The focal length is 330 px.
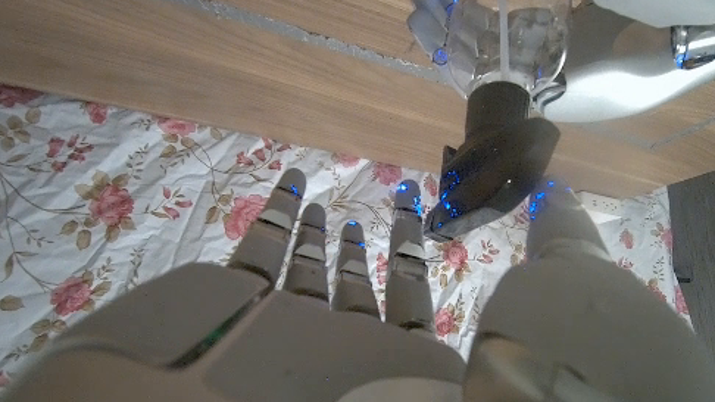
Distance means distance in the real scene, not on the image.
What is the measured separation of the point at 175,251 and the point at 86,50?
0.848 ft

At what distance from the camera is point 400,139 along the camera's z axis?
1.945ft

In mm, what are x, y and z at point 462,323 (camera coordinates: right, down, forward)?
(205, 217, 593)

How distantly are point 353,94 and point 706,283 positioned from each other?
1.947 meters

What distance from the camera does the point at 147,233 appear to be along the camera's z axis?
1.832 feet

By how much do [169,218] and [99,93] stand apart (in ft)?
0.614

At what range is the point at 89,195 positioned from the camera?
0.560 m

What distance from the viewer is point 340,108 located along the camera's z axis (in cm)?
52.9

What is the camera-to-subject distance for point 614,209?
0.749 meters

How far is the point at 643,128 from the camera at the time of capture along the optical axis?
489mm

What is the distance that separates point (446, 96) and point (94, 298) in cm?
56.8

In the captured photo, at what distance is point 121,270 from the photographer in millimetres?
536

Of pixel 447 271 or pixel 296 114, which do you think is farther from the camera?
pixel 447 271

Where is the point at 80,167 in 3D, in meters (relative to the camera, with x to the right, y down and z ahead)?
(-0.404, -0.042, 0.567)

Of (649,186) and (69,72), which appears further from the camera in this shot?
(649,186)

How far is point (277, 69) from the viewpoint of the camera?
466 millimetres

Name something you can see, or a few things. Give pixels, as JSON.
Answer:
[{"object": "dark sprayer", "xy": [496, 167]}]

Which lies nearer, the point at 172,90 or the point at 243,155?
the point at 172,90
